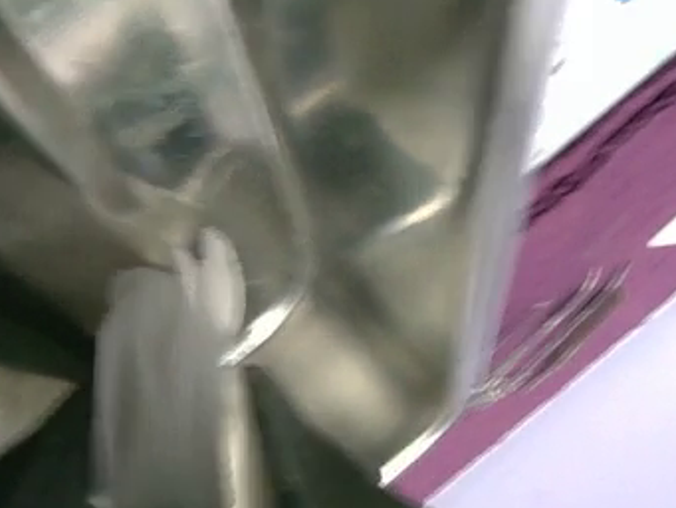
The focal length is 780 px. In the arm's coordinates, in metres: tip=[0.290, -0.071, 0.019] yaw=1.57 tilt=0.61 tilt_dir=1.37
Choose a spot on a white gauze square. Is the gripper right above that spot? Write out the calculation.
White gauze square: pixel (157, 419)
Going straight down, the gripper lands at: (153, 334)
Error right in the picture ≈ -0.013 m
Error up in the picture ≈ 0.024 m (measured parallel to the ground, though from here the point appears below the landing spot)
Picture right, in the arm's axes = (cos(yaw), sin(yaw)) = (cos(1.57), sin(1.57)) = (0.001, 1.000)
Picture up, in the arm's axes = (-sin(yaw), cos(yaw)) = (-1.000, 0.001)
Move = error right · picture right + error up · picture up = -0.013 · (0.001, 1.000) + 0.024 · (-1.000, 0.001) = (-0.024, -0.013) m
Target = tip + move = (0.290, -0.071) + (-0.024, -0.013) = (0.266, -0.084) m
Distance to move = √((-0.024)² + (-0.013)²) = 0.027 m
Lined up (within 0.02 m)? 0.027 ≥ 0.02, so no
